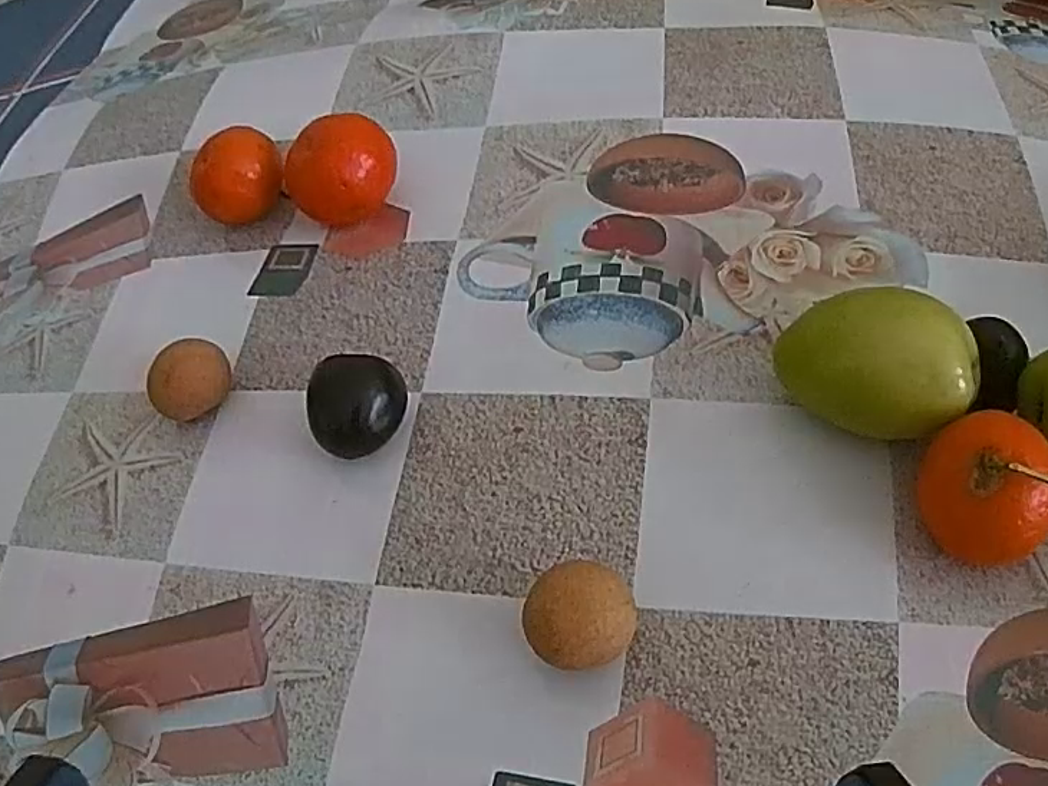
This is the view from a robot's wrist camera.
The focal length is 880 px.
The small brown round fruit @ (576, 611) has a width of 0.025 meters.
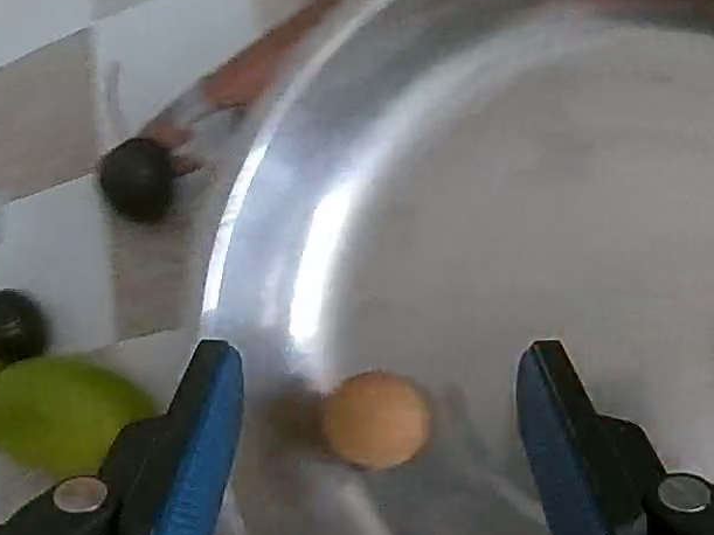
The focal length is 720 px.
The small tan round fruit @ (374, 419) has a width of 0.027 meters.
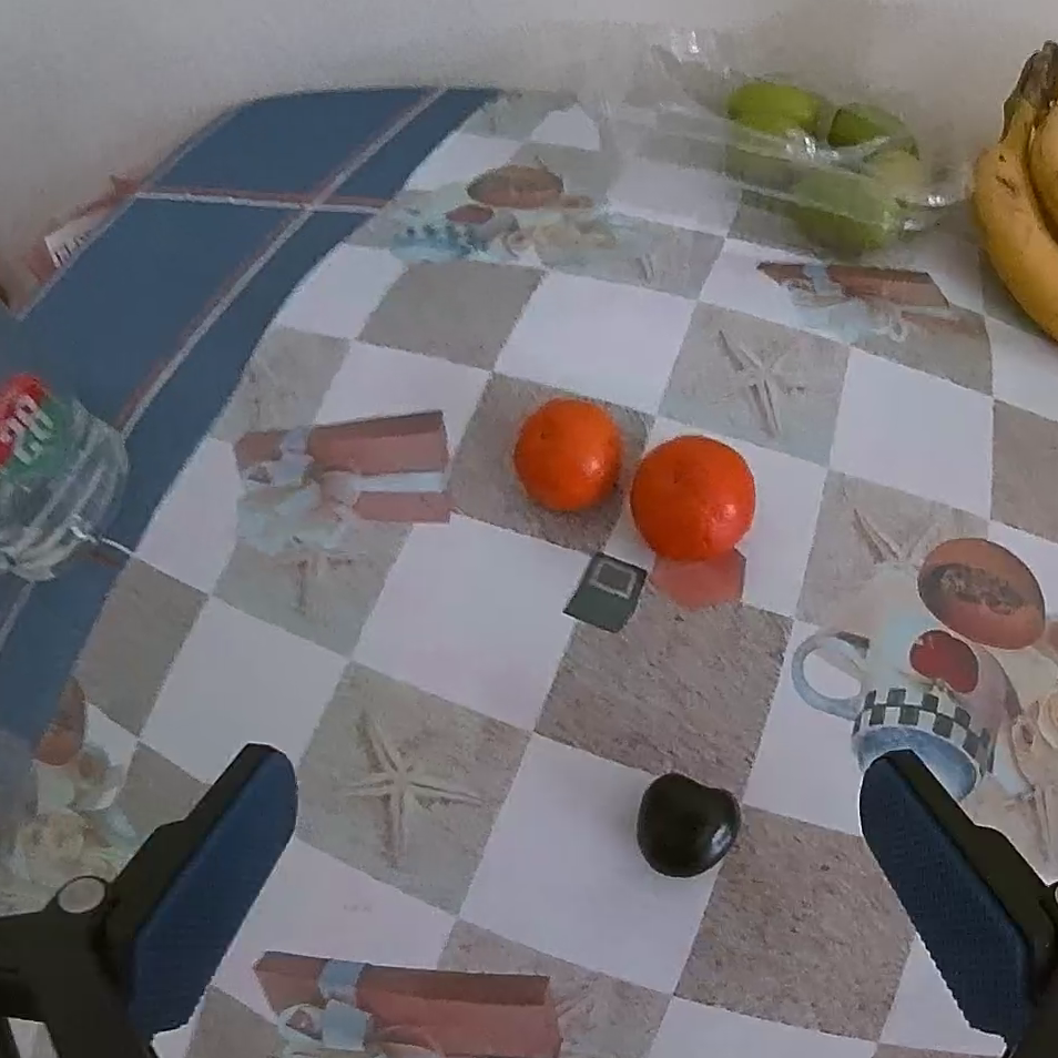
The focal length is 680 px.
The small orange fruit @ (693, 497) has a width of 0.039 meters.
